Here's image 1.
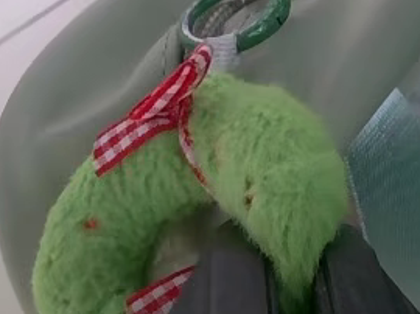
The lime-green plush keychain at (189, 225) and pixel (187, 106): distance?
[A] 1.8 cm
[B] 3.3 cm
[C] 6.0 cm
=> A
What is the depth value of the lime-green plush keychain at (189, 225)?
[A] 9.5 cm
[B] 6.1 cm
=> A
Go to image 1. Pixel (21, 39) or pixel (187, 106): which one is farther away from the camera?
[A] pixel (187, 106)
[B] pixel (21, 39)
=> B
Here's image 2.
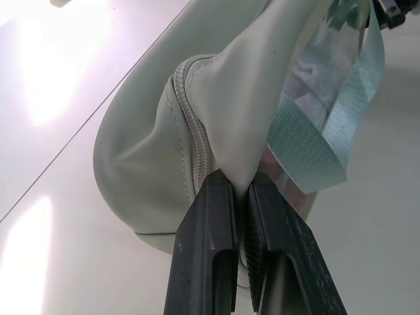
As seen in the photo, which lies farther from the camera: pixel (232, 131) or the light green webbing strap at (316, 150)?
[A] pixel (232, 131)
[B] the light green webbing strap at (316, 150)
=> B
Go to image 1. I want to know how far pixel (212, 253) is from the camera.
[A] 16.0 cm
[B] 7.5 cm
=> B
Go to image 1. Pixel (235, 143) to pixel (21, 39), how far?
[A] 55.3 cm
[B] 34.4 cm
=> B
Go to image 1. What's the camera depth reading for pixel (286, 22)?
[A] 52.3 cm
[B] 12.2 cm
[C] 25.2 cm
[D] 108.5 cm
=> B
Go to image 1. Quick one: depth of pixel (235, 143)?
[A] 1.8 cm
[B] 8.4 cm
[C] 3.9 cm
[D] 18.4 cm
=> B
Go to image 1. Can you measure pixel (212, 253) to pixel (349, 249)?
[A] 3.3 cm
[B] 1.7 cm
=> B
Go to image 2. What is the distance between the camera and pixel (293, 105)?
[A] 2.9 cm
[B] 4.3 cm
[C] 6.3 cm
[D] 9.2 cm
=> D
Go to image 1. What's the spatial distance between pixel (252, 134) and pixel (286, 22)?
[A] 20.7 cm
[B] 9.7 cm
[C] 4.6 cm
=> C
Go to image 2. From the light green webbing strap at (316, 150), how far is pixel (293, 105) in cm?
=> 2.6 cm
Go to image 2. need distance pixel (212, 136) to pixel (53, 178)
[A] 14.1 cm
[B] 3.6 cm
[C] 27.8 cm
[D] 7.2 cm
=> C
